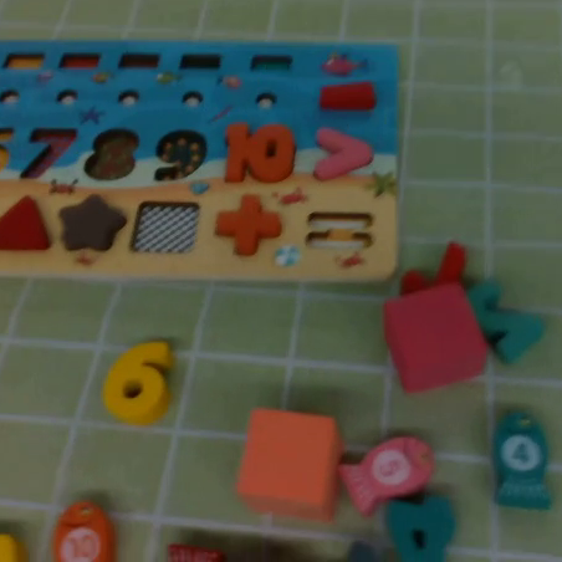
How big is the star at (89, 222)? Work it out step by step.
Real size: about 3.3 cm
Endpoints: (62, 222), (126, 222)
Apparent size = 126 - 62 = 64 px
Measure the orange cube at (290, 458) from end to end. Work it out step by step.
Real size: about 4.1 cm
Endpoints: (283, 513), (296, 413)
Apparent size = sqrt((296 - 283)^2 + (513 - 413)^2) = 101 px
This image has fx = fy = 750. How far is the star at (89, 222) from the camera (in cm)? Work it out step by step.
Distance from the camera = focal length * real size / apparent size = 750 * 3.3 / 64 = 38.7 cm
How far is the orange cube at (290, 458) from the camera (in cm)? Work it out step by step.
Distance from the camera = focal length * real size / apparent size = 750 * 4.1 / 101 = 30.4 cm
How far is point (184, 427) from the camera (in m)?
0.35
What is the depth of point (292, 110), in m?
0.46
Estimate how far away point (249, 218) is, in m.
0.40
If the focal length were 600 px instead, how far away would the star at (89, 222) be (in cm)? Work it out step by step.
Distance from the camera = focal length * real size / apparent size = 600 * 3.3 / 64 = 30.9 cm
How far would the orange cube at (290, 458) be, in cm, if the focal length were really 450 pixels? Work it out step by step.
Distance from the camera = focal length * real size / apparent size = 450 * 4.1 / 101 = 18.3 cm
